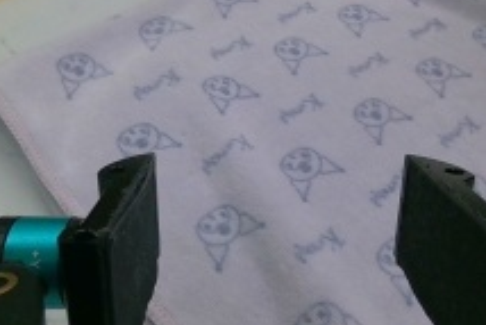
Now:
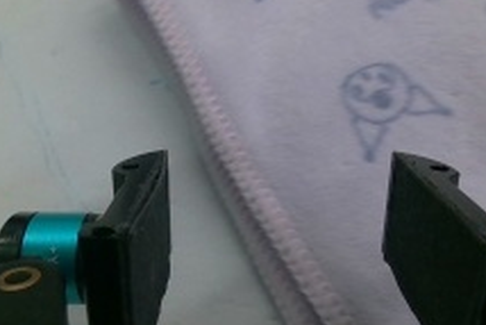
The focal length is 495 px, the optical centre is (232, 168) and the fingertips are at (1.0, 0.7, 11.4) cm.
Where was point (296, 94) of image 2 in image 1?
[90, 147]
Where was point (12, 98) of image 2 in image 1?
out of view
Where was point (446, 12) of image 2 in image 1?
[178, 90]
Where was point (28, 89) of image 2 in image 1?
out of view
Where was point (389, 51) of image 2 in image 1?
[145, 116]
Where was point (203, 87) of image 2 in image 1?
[33, 152]
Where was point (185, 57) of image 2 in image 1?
[20, 136]
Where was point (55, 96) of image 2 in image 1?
out of view
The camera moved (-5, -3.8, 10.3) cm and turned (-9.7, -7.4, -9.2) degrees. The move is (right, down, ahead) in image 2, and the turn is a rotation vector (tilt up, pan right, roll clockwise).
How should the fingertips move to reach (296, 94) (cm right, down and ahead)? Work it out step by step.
Match in image 1: (90, 147)
Lens distortion: small
Corrected for the turn = (90, 147) rotated by (9.7, 7.4, 9.2) degrees = (166, 46)
Disparity in x = 166 - 296 = -130 px
Pixels from centre = 166 - 232 = -66 px
Depth = (focal length * move right - pixels from centre * move ahead) / disparity = (495 * (-5) - (-66) * 10.3) / (-130) = (-2475 - (-679.8)) / (-130) = -1795.2 / (-130) = 13.8 cm
Right of the camera = (x - centre x) * depth / focal length = (296 - 232) * 13.8 / 495 = 1.8 cm
Down from the camera = (y - centre y) * depth / focal length = (94 - 168) * 13.8 / 495 = -2.1 cm
Offset = (right, down, depth) - fingertips = (1.8, -2.1, 13.8) - (1.0, 0.7, 11.4) = (0.8, -2.8, 2.4) cm
If I closed now, would that point be between the fingertips? no
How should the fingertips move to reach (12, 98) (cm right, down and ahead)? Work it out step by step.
Match in image 1: out of view, so can't triangulate
Estimated depth: about 14.2 cm
Right of the camera = (x - centre x) * depth / focal length = (12 - 232) * 14.2 / 495 = -6.3 cm
Down from the camera = (y - centre y) * depth / focal length = (98 - 168) * 14.2 / 495 = -2.0 cm
Offset = (right, down, depth) - fingertips = (-6.3, -2.0, 14.2) - (1.0, 0.7, 11.4) = (-7.3, -2.7, 2.8) cm
If I closed now, would that point be between the fingertips? no
